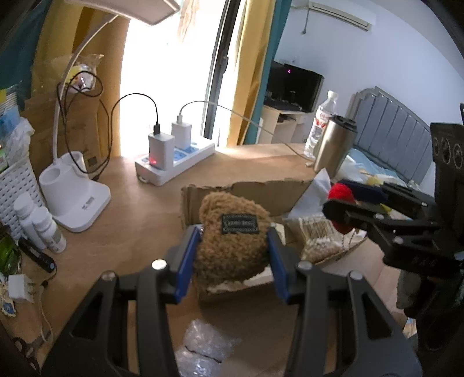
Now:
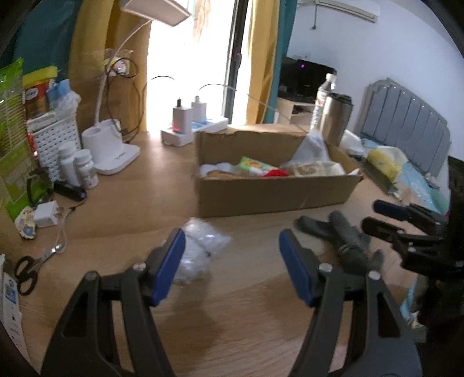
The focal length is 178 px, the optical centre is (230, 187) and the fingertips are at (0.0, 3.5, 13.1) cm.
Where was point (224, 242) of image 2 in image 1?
[231, 348]
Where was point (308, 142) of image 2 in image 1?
[314, 187]
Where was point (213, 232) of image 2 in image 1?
[219, 340]
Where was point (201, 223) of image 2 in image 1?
[204, 327]
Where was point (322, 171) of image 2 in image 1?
[334, 234]
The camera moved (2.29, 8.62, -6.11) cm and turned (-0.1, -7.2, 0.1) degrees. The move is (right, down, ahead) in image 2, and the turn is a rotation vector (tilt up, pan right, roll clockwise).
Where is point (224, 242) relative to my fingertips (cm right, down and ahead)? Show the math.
Match in image 1: (231, 348)
Lens distortion: too large to triangulate
Estimated depth ≈ 17.2 cm
Right of the camera = (x - centre x) × depth / focal length = (224 - 230) × 17.2 / 178 = -0.6 cm
Down from the camera = (y - centre y) × depth / focal length = (242 - 187) × 17.2 / 178 = 5.3 cm
Offset = (right, down, depth) - fingertips = (-0.6, 5.3, 17.2) - (0.0, 3.5, 13.1) = (-0.6, 1.8, 4.1) cm
Would closing now pinch that exact spot? no
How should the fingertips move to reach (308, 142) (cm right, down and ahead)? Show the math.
Match in image 1: (314, 187)
Lens distortion: too large to triangulate
Estimated depth ≈ 31.5 cm
Right of the camera ≈ 15.1 cm
Down from the camera ≈ -8.9 cm
Offset = (right, down, depth) - fingertips = (15.1, -8.9, 31.5) - (0.0, 3.5, 13.1) = (15.1, -12.4, 18.4) cm
Would closing now pinch that exact spot? no
